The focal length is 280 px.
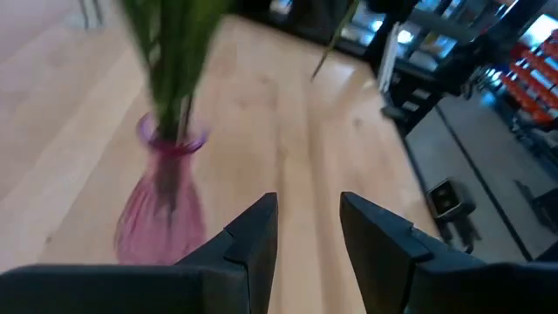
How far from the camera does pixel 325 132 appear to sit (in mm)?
451

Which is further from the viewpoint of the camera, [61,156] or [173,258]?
[61,156]

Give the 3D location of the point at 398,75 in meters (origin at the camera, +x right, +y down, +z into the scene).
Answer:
(0.302, -0.218, 0.723)

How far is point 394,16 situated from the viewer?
2.051 ft

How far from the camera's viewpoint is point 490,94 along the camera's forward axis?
3.819 metres

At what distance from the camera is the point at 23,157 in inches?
10.22

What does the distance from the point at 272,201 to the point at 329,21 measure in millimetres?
681

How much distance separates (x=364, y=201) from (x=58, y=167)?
0.964 feet

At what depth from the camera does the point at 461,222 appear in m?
0.372

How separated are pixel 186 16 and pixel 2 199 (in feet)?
0.814

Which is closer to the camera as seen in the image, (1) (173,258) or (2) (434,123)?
(1) (173,258)

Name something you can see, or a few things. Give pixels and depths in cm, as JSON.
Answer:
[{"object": "pink vase", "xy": [164, 202], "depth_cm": 19.3}]

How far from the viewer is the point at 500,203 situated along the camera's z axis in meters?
2.219

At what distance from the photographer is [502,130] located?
10.784 feet

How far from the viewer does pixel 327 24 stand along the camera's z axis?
67.5 centimetres

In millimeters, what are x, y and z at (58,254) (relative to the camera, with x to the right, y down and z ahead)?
(-176, 74, 220)

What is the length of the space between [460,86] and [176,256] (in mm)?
817

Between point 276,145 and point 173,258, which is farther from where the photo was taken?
point 276,145
